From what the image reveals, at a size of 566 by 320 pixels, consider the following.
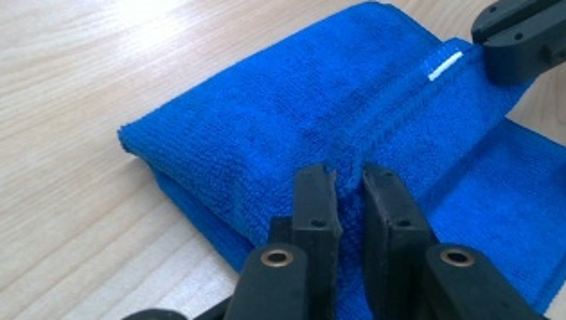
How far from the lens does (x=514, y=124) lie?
0.633 feet

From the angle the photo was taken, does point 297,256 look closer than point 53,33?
Yes

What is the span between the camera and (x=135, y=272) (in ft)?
0.458

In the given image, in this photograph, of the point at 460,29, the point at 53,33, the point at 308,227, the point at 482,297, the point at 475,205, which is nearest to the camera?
the point at 482,297

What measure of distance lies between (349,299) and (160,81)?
0.142 metres

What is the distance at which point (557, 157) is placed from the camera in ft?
0.605

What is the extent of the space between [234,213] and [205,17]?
0.148 meters

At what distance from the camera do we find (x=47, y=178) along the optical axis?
0.156 meters

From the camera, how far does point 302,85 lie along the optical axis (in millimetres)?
156

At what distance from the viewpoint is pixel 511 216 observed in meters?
0.167

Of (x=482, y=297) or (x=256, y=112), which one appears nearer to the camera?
(x=482, y=297)

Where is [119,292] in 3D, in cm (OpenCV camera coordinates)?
(-5.6, 4.6, 13.5)

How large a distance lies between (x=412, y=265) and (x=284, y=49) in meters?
0.117

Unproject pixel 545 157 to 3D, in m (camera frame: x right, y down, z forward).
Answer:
(0.129, -0.001, 0.184)

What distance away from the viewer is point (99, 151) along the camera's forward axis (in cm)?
16.6

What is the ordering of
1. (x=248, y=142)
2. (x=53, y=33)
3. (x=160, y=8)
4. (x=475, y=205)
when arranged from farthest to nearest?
(x=160, y=8) > (x=53, y=33) > (x=475, y=205) > (x=248, y=142)

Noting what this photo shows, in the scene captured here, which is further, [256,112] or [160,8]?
[160,8]

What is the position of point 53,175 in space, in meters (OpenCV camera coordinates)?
(-0.090, 0.006, 0.157)

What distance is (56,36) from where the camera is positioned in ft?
0.659

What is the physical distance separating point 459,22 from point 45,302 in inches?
10.62

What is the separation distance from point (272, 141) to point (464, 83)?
7.8 centimetres

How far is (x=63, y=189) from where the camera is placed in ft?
0.506

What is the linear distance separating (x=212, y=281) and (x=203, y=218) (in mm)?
23
